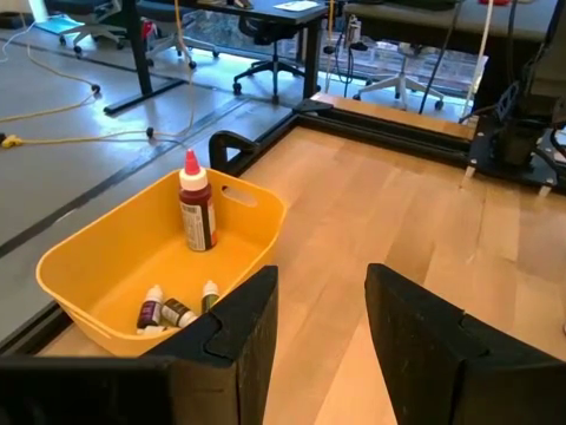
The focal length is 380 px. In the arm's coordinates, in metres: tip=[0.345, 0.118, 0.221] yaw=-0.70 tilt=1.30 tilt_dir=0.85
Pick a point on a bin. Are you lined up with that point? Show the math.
Bin: pixel (123, 254)
Spot straight below the gripper: below the image
Gap right in the image ~ -0.172 m
Gap up in the image ~ 0.216 m
Image right, in the arm's axes = (cos(yaw), sin(yaw)) = (cos(-0.70), sin(-0.70)) = (0.765, -0.644)
Image up, in the arm's axes = (-sin(yaw), cos(yaw)) = (0.644, 0.765)
Move = gap right * image right + gap up * image up = -0.172 * (0.765, -0.644) + 0.216 * (0.644, 0.765) = (0.008, 0.276) m
Target = tip + move = (0.345, 0.118) + (0.008, 0.276) = (0.353, 0.394) m
Distance to move = sqrt(0.008**2 + 0.276**2) = 0.276 m
Lined up (within 0.02 m)? 0.276 >= 0.02, so no
